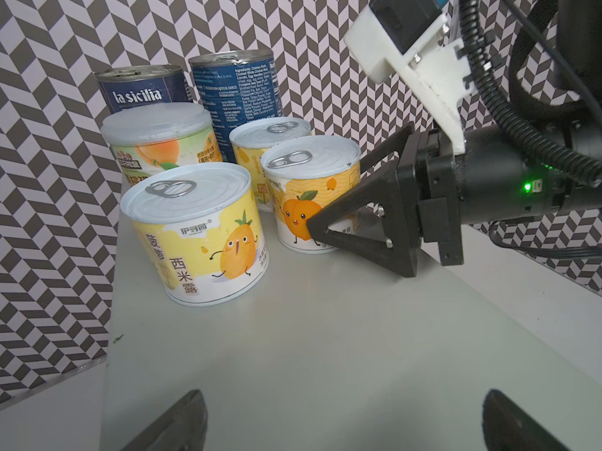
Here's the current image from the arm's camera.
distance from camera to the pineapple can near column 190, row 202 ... 17.8 cm
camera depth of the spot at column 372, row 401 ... 12.4 cm
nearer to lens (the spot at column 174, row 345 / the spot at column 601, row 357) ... The spot at column 174, row 345
